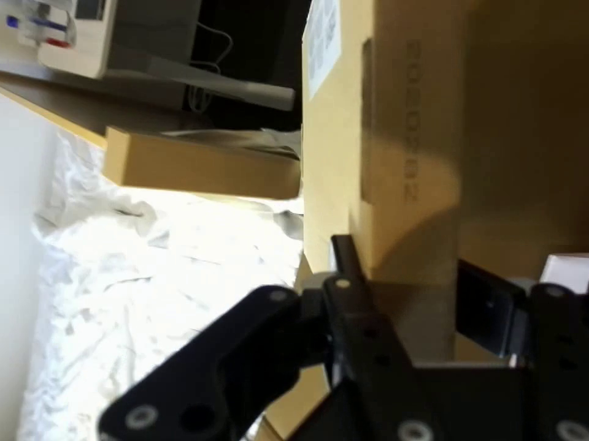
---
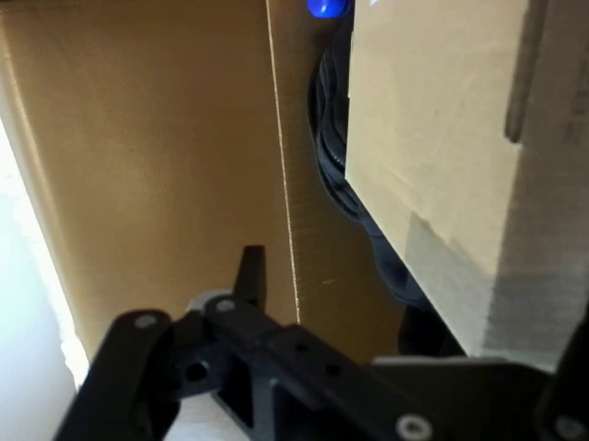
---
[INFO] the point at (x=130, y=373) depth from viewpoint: 91 millimeters
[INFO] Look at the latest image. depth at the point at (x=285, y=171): 373 millimeters
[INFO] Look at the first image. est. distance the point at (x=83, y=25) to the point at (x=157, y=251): 770 millimeters
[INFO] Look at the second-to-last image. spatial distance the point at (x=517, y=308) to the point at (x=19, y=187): 1891 millimeters
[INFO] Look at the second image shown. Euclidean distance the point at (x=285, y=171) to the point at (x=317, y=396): 302 millimeters
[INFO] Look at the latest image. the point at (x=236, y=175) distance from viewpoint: 385 millimeters
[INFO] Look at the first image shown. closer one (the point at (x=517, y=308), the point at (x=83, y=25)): The point at (x=517, y=308)
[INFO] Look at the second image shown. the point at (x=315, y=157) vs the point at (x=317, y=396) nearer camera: The point at (x=317, y=396)
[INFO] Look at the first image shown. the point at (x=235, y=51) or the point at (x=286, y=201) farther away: The point at (x=235, y=51)
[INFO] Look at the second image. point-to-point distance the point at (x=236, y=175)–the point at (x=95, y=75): 133 millimeters
